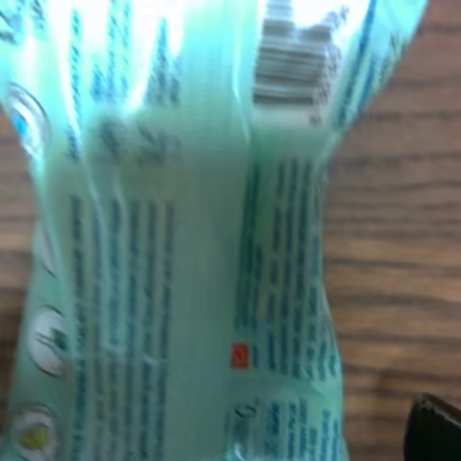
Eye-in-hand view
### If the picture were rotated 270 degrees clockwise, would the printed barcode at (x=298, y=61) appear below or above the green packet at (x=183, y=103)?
above

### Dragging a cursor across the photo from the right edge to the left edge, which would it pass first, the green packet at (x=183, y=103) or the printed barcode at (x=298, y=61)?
the printed barcode

